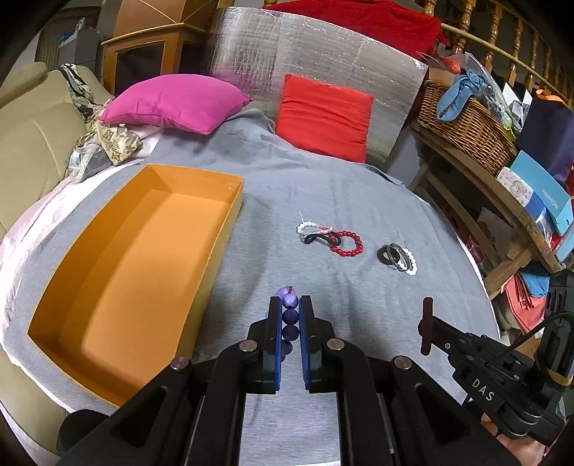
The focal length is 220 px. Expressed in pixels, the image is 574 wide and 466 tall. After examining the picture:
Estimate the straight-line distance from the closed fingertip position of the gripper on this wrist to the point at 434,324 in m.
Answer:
0.132

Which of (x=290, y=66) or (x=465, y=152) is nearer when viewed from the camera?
(x=465, y=152)

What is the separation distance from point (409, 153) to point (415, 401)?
1278 millimetres

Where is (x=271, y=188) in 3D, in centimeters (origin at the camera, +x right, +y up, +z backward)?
(-3.3, 12.7, -46.9)

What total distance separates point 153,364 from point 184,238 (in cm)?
19.3

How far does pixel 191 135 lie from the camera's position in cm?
52.0

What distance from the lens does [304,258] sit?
1.131ft

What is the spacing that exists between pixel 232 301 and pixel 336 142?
761 mm

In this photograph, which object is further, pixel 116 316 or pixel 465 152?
pixel 465 152

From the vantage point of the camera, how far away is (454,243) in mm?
540

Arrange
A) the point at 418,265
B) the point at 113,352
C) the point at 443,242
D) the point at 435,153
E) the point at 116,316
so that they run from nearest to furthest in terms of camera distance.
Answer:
the point at 113,352, the point at 116,316, the point at 418,265, the point at 443,242, the point at 435,153

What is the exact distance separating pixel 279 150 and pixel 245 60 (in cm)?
58.5

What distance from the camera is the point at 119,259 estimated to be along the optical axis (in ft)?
0.839

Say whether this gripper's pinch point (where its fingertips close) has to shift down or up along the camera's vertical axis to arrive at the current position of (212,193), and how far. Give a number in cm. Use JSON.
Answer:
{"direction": "up", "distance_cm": 13.2}

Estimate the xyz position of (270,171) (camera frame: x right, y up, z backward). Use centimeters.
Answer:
(-3.9, 18.6, -52.7)

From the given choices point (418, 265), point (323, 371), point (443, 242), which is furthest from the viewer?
point (443, 242)

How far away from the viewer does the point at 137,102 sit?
381 mm

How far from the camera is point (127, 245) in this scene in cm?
27.6

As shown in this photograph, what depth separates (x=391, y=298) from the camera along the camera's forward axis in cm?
32.3

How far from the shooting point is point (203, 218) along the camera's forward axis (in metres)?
0.354

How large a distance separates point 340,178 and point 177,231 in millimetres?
464

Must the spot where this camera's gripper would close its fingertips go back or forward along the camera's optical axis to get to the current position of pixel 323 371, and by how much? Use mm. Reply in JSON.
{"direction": "back", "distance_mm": 67}

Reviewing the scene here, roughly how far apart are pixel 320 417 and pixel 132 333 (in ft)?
0.777

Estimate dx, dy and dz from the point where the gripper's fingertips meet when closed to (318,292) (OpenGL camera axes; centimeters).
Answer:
(4.6, -3.0, -17.5)

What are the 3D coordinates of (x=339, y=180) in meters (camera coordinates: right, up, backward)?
(0.150, 0.185, -0.588)

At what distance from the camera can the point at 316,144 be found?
78.0 cm
